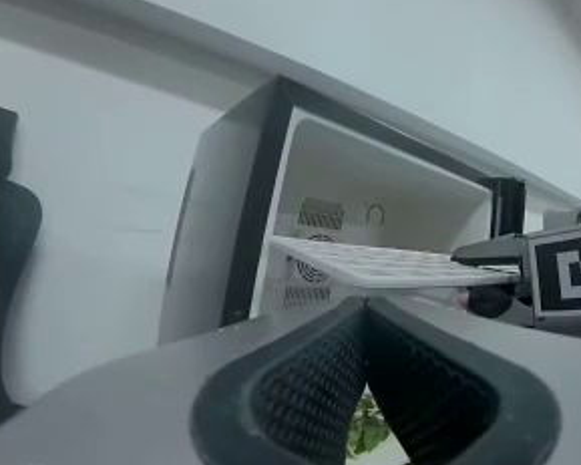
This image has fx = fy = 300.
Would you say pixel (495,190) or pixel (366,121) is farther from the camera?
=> Farther: pixel (495,190)
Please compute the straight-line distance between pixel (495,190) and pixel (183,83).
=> Best guess: 82cm.
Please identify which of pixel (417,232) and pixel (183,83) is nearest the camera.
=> Pixel (417,232) sits closer.
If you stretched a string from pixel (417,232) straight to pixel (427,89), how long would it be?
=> Roughly 67cm.
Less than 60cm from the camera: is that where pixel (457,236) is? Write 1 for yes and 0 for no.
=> 1
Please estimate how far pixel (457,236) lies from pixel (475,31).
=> I get 115cm.
